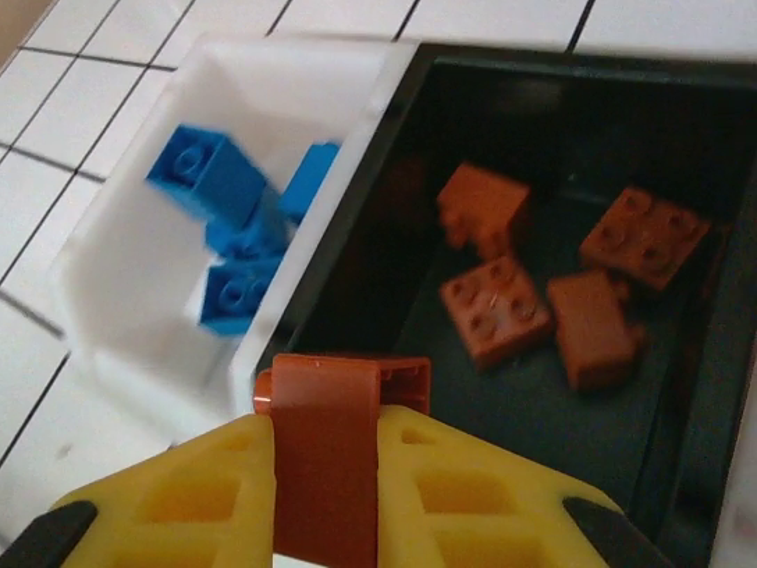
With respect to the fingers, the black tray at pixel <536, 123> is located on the right.
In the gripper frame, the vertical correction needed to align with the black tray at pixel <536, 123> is 19 mm up.
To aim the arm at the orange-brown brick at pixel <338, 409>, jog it 2 mm right and 13 mm up.
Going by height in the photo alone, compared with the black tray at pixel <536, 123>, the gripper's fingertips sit lower.
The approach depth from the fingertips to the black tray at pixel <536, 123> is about 137 mm.
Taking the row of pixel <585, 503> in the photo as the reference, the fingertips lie above it.
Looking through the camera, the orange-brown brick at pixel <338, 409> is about 82 mm away.
